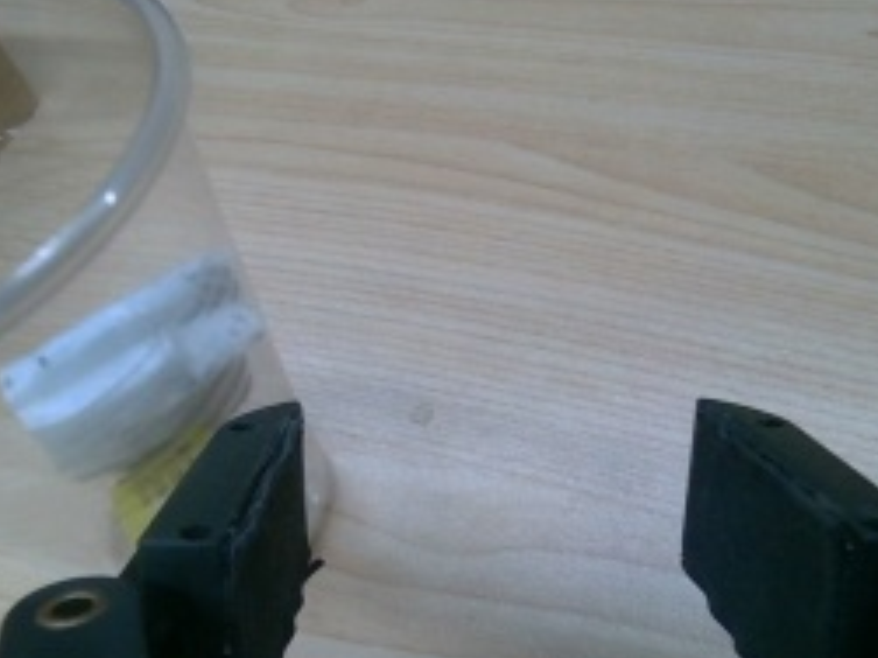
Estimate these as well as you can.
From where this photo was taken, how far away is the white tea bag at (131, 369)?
11.5 centimetres
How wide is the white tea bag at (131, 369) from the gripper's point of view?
2.3 centimetres
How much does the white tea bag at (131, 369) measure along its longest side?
3.8 centimetres
